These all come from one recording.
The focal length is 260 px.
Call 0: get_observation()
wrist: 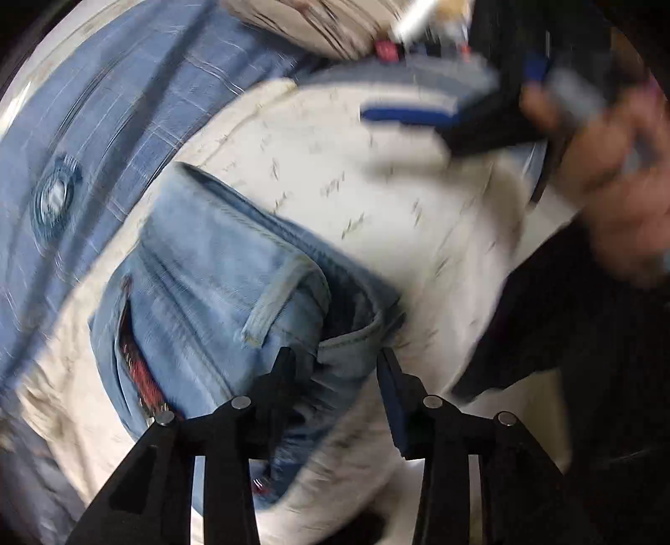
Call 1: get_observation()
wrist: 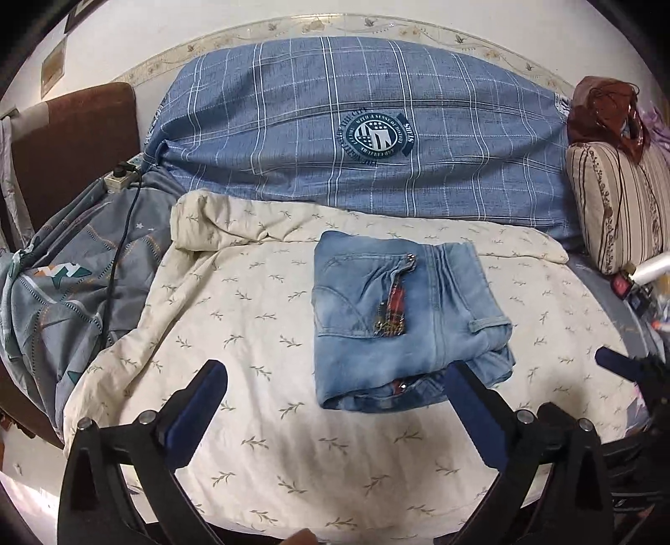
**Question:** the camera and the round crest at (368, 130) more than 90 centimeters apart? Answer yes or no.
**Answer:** no

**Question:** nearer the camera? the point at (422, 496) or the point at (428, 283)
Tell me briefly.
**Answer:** The point at (422, 496) sits closer.

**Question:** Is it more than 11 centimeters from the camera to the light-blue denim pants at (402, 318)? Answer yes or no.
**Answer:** yes

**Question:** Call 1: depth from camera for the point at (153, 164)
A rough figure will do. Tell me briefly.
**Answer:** It's 45 centimeters away.

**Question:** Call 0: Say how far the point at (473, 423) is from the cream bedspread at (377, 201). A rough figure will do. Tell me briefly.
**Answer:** Around 17 centimeters.

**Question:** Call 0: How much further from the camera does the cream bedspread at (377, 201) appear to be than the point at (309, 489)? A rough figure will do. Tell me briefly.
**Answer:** My estimate is 6 centimeters.

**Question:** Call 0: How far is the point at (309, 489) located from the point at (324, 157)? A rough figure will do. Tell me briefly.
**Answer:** It's about 28 centimeters.

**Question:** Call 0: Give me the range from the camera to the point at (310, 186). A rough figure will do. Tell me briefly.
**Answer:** Estimated at 22 centimeters.

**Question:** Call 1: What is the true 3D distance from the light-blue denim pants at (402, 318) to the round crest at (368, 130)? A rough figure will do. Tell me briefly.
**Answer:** Somewhere around 41 centimeters.

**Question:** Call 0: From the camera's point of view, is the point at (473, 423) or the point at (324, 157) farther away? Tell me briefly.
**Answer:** The point at (324, 157) is further away.

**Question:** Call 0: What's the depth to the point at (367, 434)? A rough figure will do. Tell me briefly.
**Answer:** Roughly 14 centimeters from the viewpoint.

